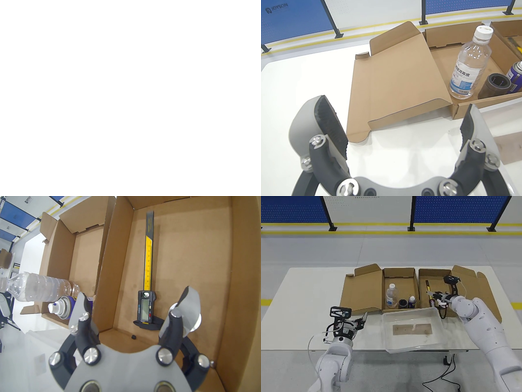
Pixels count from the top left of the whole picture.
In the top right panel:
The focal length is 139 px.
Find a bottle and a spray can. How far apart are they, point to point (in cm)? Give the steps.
Bottle: pixel (469, 66), depth ≈ 28.8 cm
Spray can: pixel (520, 72), depth ≈ 28.9 cm
Offset across the image ≈ 11.6 cm
Depth offset = 28.9 - 28.8 = 0.1 cm
Total distance = √(offset across the image² + depth offset²) = √(11.6² + 0.1²) = 11.6 cm
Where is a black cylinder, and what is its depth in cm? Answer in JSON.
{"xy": [495, 84], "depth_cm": 30.6}
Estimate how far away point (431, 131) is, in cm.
33.6
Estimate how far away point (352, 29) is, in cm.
236.4
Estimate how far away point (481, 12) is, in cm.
222.2
